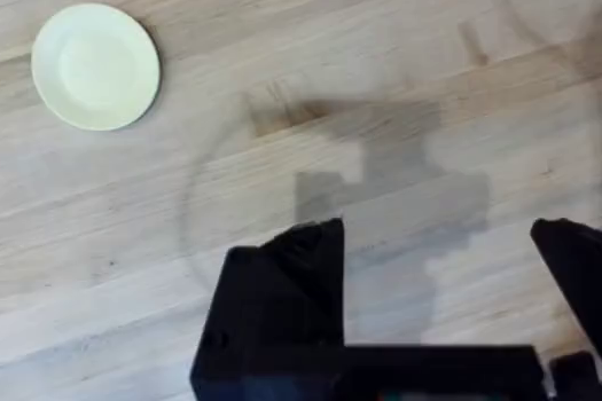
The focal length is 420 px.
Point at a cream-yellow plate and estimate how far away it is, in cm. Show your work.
Pixel: (96, 67)
Opposite edges: (31, 67), (161, 67)
Size in pixels = 161 - 31 = 130 px
True size ≈ 12.0 cm
Distance = focal length · true size / size in pixels = 420 · 12.0 / 130 = 38.8 cm
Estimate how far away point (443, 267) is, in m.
0.429
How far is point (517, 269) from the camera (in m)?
0.432
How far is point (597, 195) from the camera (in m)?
0.426
